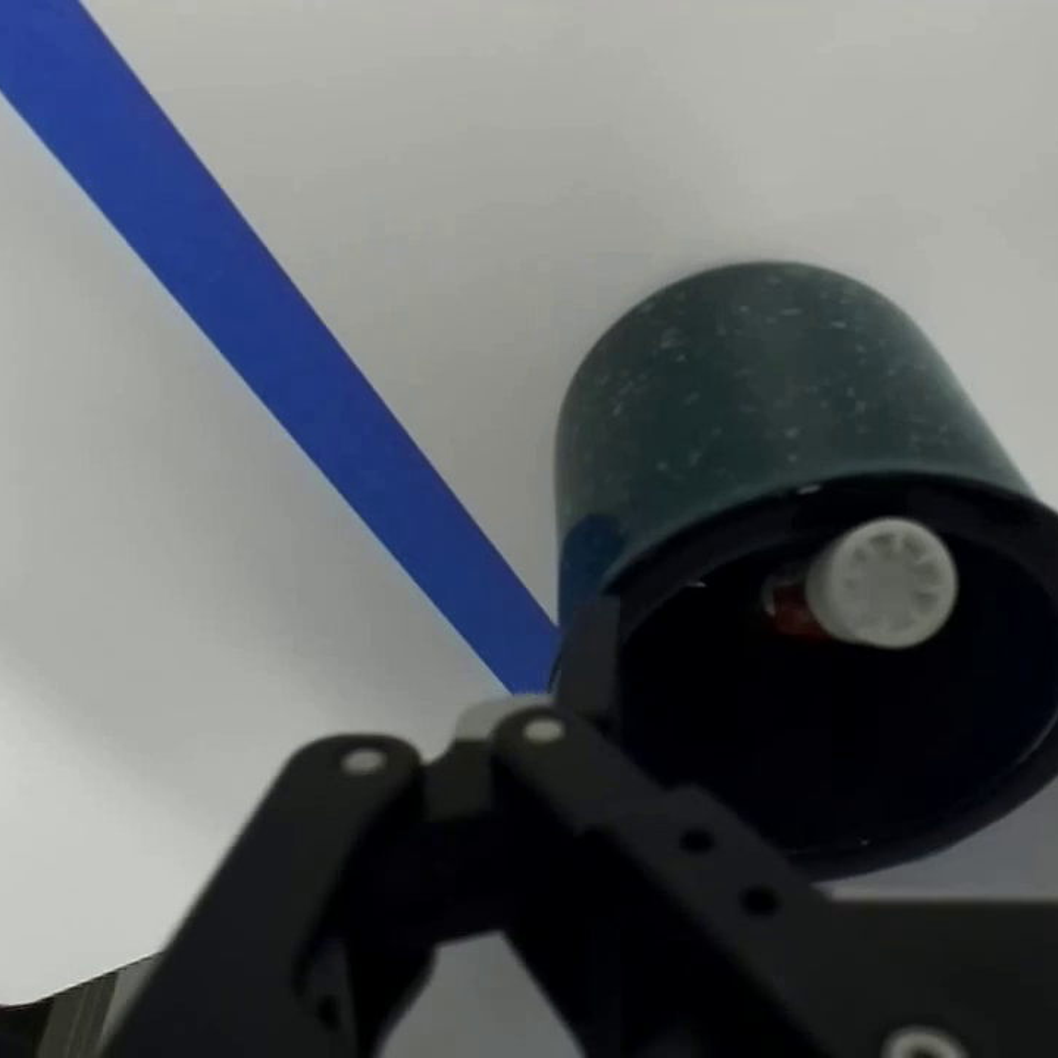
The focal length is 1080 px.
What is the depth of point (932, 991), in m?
0.075
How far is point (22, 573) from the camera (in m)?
0.263
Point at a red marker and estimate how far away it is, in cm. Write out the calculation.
Location: (888, 585)
Edges: (836, 539), (890, 647)
Size in pixels = sqrt((890 - 836)^2 + (647 - 539)^2) = 121 px
True size ≈ 1.7 cm
Depth = focal length * true size / size in pixels = 1080 * 1.7 / 121 = 15.2 cm
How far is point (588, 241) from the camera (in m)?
0.224
